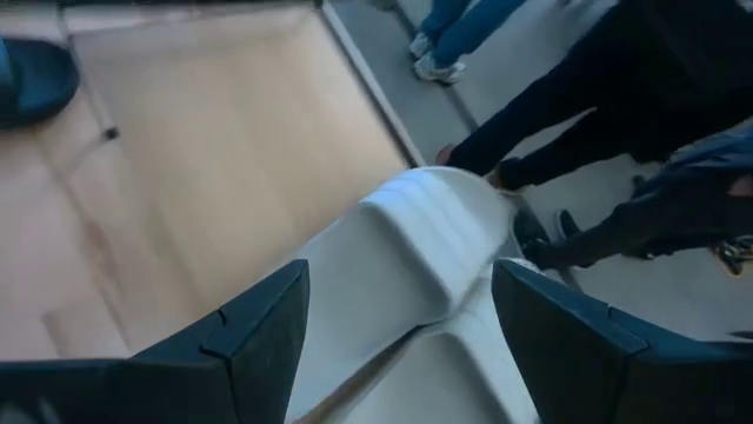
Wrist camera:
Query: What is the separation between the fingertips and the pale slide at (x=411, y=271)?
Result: About 16.3 centimeters from the pale slide at (x=411, y=271).
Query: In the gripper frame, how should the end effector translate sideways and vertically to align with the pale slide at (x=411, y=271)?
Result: It's 1.5 centimeters right and 7.8 centimeters down.
